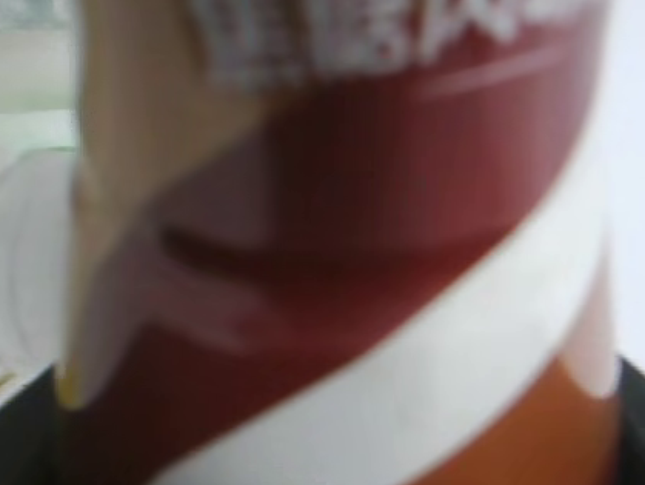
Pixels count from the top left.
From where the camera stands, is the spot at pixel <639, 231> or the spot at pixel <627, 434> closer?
spot at pixel <627, 434>
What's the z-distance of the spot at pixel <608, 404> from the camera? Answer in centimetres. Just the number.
8.7
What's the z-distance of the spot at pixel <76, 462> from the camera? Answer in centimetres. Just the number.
8.0
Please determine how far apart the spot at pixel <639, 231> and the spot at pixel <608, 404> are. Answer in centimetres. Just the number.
34.8
